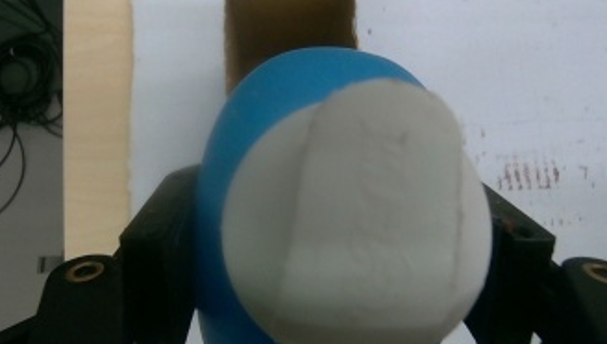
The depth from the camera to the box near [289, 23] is 14 in.
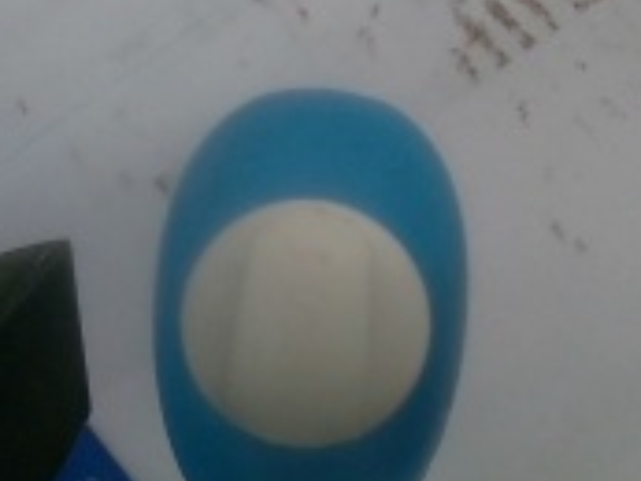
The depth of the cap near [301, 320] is 4 in.
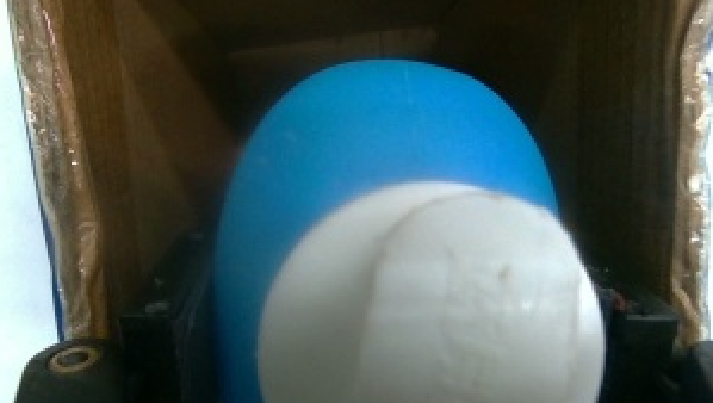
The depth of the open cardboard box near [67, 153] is 3 in.
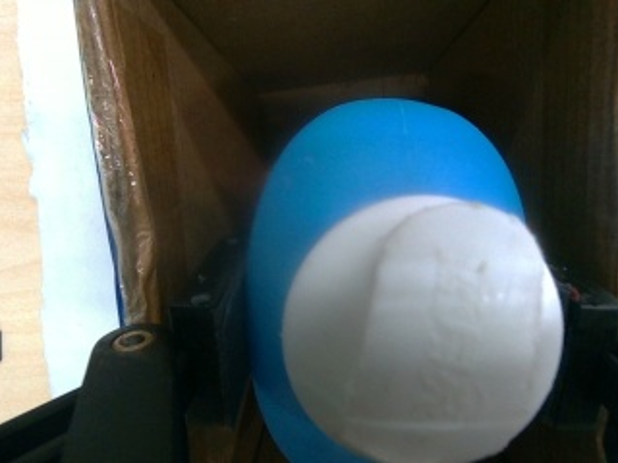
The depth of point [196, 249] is 4 in.
